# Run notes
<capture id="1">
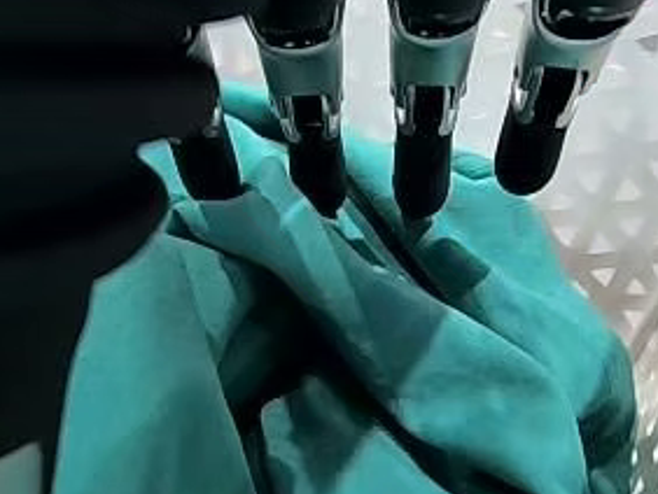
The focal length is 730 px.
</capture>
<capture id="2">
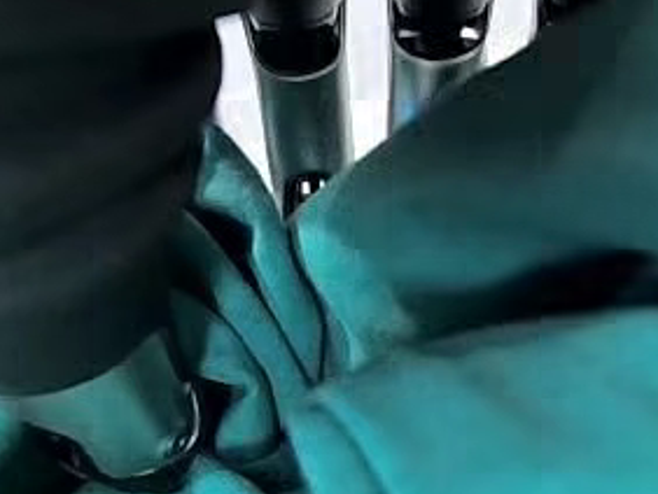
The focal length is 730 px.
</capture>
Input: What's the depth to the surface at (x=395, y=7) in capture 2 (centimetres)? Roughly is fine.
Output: ~11 centimetres.
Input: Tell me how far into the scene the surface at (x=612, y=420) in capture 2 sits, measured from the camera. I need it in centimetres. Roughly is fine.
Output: ~8 centimetres.
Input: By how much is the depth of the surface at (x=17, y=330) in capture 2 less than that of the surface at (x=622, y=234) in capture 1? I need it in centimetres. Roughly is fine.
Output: 19 centimetres.
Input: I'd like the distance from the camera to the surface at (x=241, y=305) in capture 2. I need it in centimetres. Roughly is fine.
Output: ~9 centimetres.
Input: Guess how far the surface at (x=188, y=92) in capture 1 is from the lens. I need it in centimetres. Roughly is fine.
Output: ~7 centimetres.
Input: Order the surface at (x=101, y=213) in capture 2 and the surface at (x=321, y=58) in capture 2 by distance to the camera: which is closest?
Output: The surface at (x=101, y=213) in capture 2.
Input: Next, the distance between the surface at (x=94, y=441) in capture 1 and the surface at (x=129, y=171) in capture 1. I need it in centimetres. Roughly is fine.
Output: ~7 centimetres.
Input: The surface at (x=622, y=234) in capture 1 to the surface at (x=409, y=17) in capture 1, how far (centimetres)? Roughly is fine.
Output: ~16 centimetres.
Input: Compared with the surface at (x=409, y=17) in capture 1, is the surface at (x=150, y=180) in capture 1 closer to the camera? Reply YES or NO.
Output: YES.
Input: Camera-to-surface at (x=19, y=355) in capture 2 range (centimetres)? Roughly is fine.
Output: ~8 centimetres.
